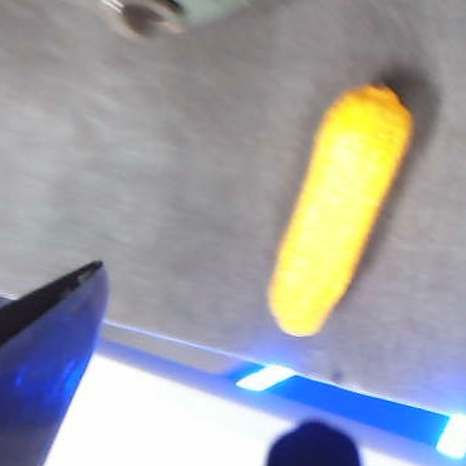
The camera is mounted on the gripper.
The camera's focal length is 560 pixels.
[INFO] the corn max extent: 13.8 cm
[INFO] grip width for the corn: 3.8 cm
